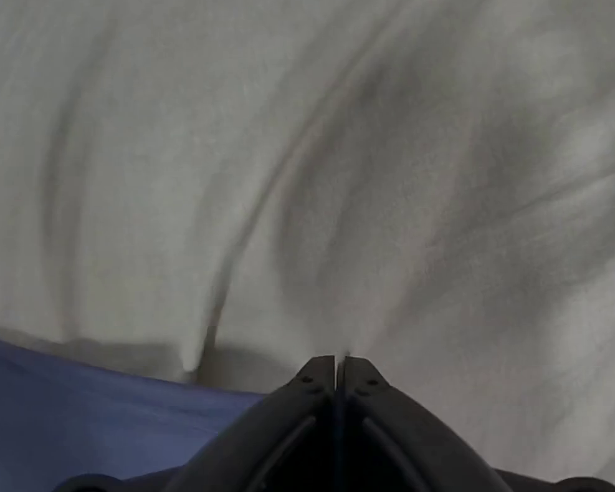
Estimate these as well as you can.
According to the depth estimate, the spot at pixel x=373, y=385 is 9.0cm from the camera.
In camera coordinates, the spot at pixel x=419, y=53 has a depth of 14.3cm.
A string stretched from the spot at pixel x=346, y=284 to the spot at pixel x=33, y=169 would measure 22.1cm.
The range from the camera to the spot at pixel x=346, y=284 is 13.7cm.
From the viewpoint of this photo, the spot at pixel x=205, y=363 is 14.6cm away.
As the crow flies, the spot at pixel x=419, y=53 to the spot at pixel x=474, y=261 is 9.9cm.
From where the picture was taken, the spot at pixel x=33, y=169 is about 19.4cm away.
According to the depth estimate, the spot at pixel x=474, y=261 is 12.8cm from the camera.
